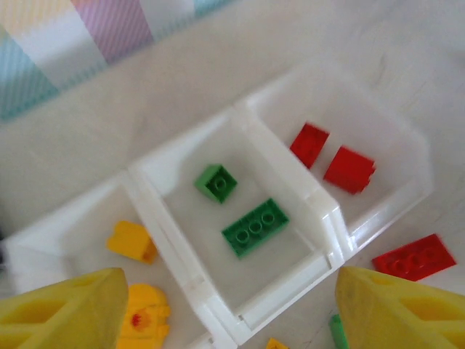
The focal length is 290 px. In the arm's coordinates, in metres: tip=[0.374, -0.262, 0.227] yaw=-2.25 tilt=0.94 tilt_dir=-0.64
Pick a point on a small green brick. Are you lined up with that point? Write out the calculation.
Small green brick: at (216, 182)
Going straight down, the gripper lands at: (241, 308)
Gap right in the image ≈ -0.024 m
Gap up in the image ≈ 0.128 m
Image right, in the arm's axes = (cos(yaw), sin(yaw)) = (cos(-2.25), sin(-2.25)) = (-0.628, -0.778)
Image up, in the arm's axes = (-sin(yaw), cos(yaw)) = (0.778, -0.628)
Move = gap right × image right + gap up × image up = -0.024 × (-0.628, -0.778) + 0.128 × (0.778, -0.628) = (0.115, -0.062) m
Target = tip + move = (0.374, -0.262) + (0.115, -0.062) = (0.489, -0.324) m
Distance to move = √(0.115² + (-0.062)²) = 0.131 m
Lined up (within 0.02 m)? 0.131 ≥ 0.02, so no
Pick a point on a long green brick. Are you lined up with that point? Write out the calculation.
Long green brick: at (254, 227)
Going straight down, the gripper lands at: (241, 308)
Gap right in the image ≈ 0.015 m
Gap up in the image ≈ 0.078 m
Image right, in the arm's axes = (cos(yaw), sin(yaw)) = (cos(-2.25), sin(-2.25)) = (-0.628, -0.778)
Image up, in the arm's axes = (-sin(yaw), cos(yaw)) = (0.778, -0.628)
Move = gap right × image right + gap up × image up = 0.015 × (-0.628, -0.778) + 0.078 × (0.778, -0.628) = (0.051, -0.061) m
Target = tip + move = (0.374, -0.262) + (0.051, -0.061) = (0.425, -0.323) m
Distance to move = √(0.051² + (-0.061)²) = 0.080 m
Lined up (within 0.02 m)? 0.080 ≥ 0.02, so no
